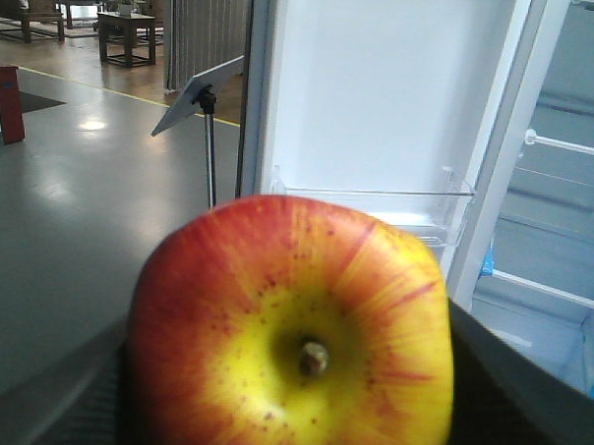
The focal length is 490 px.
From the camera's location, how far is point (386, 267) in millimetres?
91

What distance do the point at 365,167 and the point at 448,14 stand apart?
0.729 ft

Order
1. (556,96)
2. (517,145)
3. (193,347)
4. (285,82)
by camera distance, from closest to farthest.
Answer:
(193,347), (285,82), (517,145), (556,96)

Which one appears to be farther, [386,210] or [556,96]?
[556,96]

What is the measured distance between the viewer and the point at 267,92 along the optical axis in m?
0.612

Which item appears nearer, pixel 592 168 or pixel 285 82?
pixel 285 82

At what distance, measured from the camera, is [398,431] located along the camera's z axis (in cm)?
8.6

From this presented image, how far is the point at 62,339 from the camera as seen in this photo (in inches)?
76.80

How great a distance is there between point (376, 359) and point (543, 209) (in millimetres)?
1312

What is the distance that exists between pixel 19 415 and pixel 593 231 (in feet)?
4.545

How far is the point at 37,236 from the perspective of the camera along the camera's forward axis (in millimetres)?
2573

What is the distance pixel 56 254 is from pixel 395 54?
2.280 m

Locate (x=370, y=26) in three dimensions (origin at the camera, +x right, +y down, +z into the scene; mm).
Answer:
(91, -245, 598)

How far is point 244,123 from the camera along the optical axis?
2.128 feet

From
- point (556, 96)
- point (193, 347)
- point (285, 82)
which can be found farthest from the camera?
point (556, 96)

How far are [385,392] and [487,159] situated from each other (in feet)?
2.255

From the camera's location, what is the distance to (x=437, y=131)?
26.82 inches

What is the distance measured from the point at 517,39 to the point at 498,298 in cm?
92.6

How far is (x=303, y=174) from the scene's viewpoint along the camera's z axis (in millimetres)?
669

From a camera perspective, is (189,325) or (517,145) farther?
(517,145)

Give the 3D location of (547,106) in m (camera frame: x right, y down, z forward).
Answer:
(0.592, -0.275, 1.146)

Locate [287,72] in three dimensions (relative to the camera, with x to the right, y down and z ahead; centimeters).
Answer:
(-1.2, -18.9, 60.3)

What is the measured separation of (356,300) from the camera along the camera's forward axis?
9.0 cm
